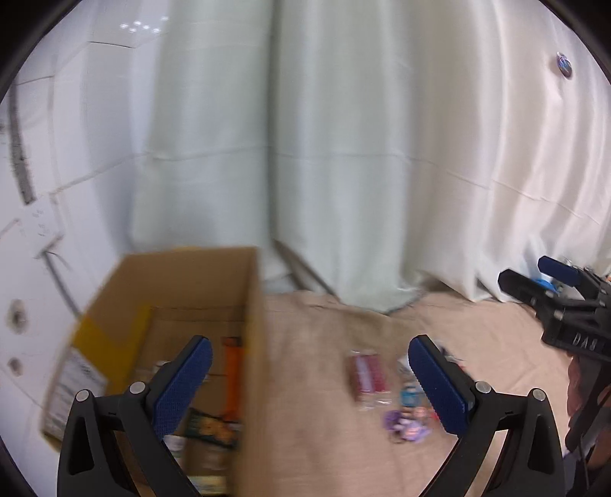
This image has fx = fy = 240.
Using depth, how far is the surface at (255, 96) from the surface at (379, 436)? Answer in a sentence.
=> It comes to 48.3 cm.
which of the surface at (255, 96) and the surface at (376, 399) does the camera see from farther away
Tell me briefly.
=> Looks like the surface at (376, 399).
How much distance separates the camera from the surface at (465, 98)? Tell me briefly.
=> 22.0 cm, roughly.
I'd like the distance from the camera to the surface at (341, 127). Tell me briefly.
=> Roughly 28.2 cm.
